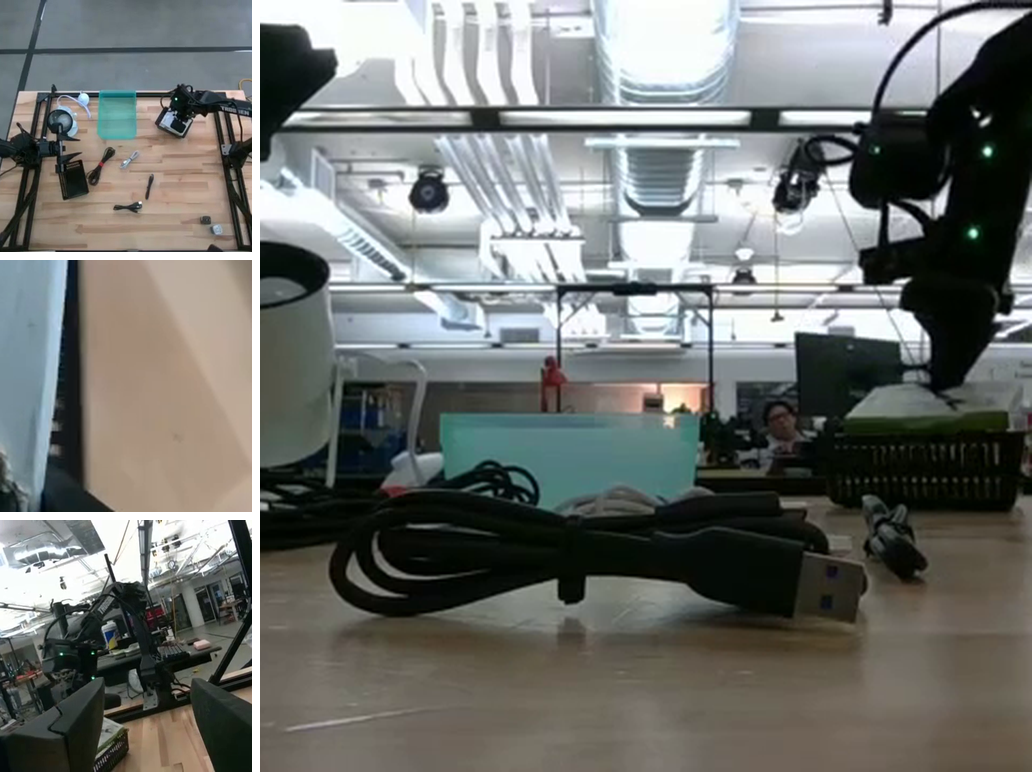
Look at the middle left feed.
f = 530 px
From where the picture was taken, the point at column 13, row 474 is about 3.9 inches away.
Of the two, the point at column 210, row 322 and the point at column 5, row 276, the farther is the point at column 210, row 322.
The camera is separated from the point at column 99, row 488 by 8.2 inches.
The distance from the point at column 99, row 488 to the point at column 116, row 485 is 0.3 inches.
A straight line from the point at column 13, row 474 to the point at column 83, row 309 would be 4.5 inches long.
The point at column 159, row 270 has a depth from the camera of 8.7 inches.
Looking through the camera, the point at column 116, row 485 is about 8.4 inches away.
